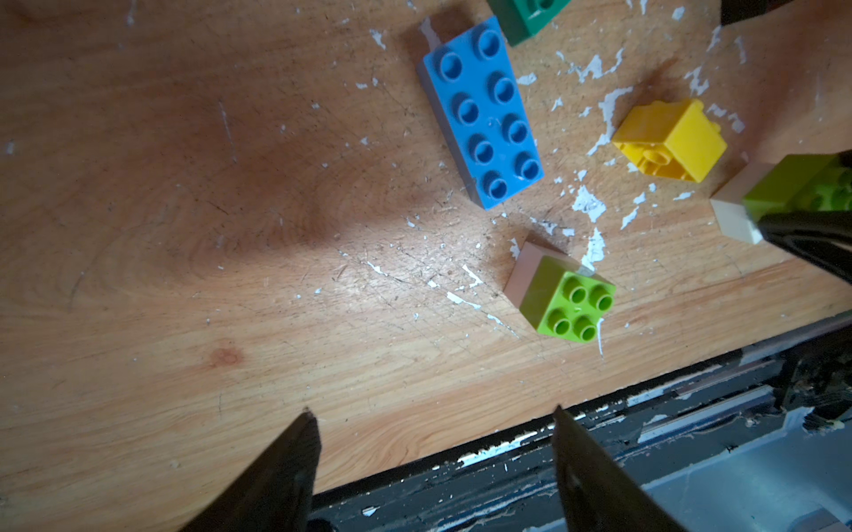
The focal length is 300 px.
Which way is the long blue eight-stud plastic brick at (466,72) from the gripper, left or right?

Right

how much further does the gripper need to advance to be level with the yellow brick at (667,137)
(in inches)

3.0 inches

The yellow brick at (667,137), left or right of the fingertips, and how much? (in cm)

Right: 10.2 centimetres

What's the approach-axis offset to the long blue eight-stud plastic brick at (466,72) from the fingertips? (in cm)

7.1 centimetres

